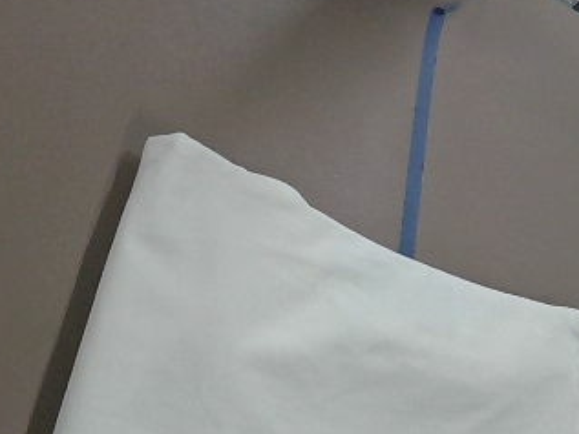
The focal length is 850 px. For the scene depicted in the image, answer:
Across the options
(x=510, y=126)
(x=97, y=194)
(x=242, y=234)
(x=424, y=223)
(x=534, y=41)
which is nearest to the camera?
(x=97, y=194)

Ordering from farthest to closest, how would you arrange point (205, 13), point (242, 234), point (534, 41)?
point (534, 41) → point (205, 13) → point (242, 234)

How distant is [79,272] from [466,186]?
0.764 feet

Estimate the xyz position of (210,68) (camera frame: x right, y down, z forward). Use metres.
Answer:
(-0.039, -0.073, 0.418)

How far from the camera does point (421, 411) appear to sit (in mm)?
425

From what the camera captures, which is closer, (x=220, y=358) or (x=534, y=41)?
(x=220, y=358)

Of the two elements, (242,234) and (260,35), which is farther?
(260,35)

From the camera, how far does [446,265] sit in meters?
0.46

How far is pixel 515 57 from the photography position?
1.771ft

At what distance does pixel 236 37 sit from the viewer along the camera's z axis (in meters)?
0.43

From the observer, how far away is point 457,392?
441mm

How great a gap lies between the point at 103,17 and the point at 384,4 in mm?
174

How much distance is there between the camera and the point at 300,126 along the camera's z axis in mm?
437

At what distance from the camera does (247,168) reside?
0.41 metres

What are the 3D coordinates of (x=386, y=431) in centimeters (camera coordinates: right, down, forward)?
(4.5, 10.2, 41.0)

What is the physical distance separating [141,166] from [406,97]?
0.563 feet

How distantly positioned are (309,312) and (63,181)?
13.2 cm

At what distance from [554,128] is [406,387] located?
0.680ft

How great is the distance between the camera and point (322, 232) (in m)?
0.42

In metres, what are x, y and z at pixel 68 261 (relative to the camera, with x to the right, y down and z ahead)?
(-0.093, 0.019, 0.351)

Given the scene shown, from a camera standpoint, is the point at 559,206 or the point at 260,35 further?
the point at 559,206

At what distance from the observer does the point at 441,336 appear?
1.459ft

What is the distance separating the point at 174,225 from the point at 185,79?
76 mm
